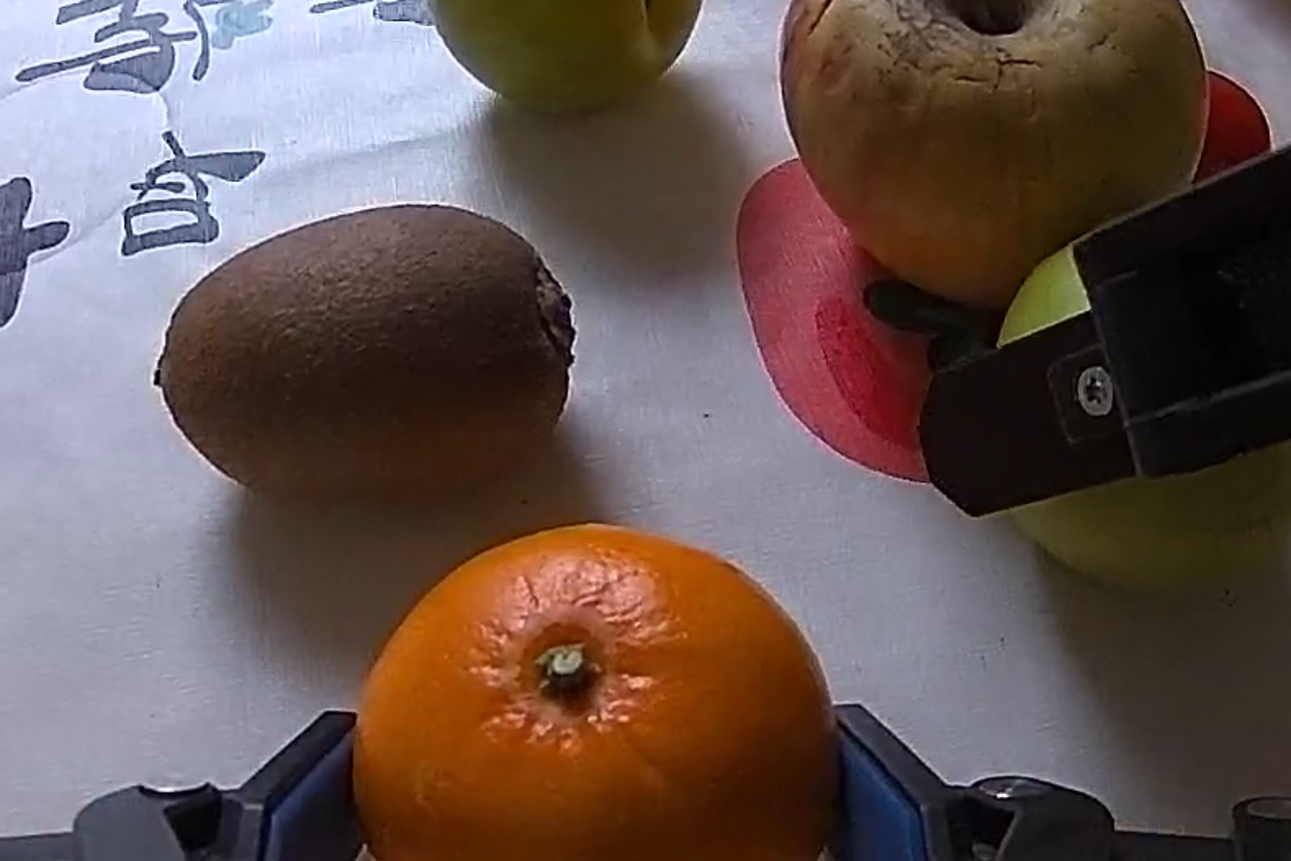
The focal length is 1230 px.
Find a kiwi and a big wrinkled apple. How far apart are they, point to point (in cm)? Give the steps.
Kiwi: at (391, 349), depth ≈ 17.7 cm
Big wrinkled apple: at (992, 76), depth ≈ 16.8 cm
Offset in the image plane ≈ 9.8 cm
Depth offset = 17.7 - 16.8 = 0.9 cm
Straight-line distance = sqrt(offset in the image plane^2 + depth offset^2) = sqrt(9.8^2 + 0.9^2) = 9.8 cm
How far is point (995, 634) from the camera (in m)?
0.176
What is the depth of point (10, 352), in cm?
22.5
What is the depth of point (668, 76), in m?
0.256
